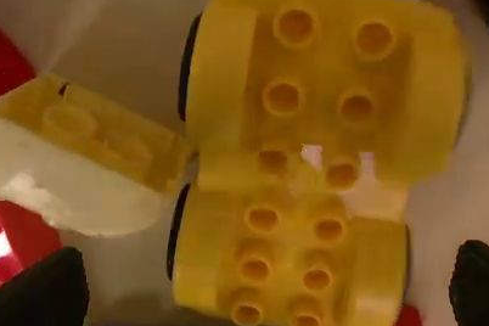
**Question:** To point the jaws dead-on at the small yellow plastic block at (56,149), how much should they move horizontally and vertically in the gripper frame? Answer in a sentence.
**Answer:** Go 0.048 m to the left and 0.016 m up.

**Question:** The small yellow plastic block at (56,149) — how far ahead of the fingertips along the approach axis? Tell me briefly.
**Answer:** 0.020 m.

